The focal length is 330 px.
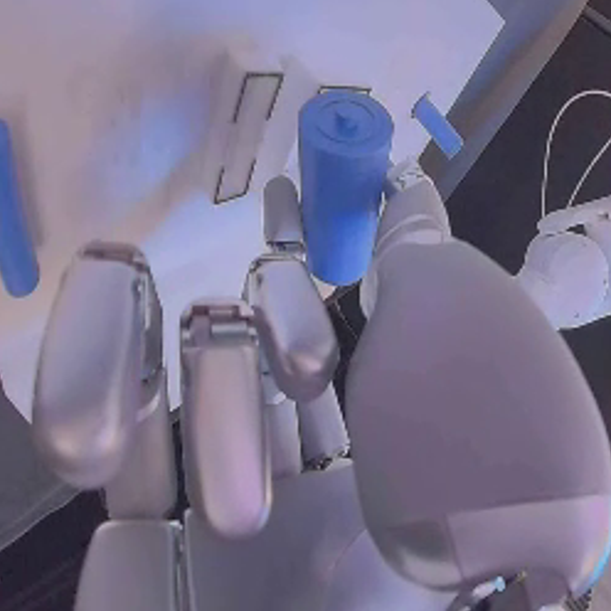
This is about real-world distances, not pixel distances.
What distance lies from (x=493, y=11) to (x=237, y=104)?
0.795 ft

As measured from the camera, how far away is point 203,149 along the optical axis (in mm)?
134

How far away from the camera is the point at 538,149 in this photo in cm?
56.5

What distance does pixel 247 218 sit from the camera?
197mm

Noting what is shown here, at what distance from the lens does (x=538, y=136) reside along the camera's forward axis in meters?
0.555

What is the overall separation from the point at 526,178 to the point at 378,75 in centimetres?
62.9

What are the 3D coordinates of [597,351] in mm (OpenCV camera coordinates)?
(887, 136, 771)

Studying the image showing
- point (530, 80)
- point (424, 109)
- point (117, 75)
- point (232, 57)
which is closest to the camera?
point (117, 75)

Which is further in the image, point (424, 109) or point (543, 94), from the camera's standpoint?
point (543, 94)

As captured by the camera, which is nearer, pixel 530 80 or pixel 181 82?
pixel 181 82

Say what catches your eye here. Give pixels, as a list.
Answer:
- blue cylinder [343,181]

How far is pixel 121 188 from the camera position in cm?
11.8

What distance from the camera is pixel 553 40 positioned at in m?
0.387

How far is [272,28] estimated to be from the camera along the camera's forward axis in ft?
0.361

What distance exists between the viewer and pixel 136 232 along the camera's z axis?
140mm

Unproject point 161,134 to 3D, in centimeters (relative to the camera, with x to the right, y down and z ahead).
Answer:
(-5.6, -5.0, 11.4)

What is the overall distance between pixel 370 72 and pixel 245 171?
0.090 metres
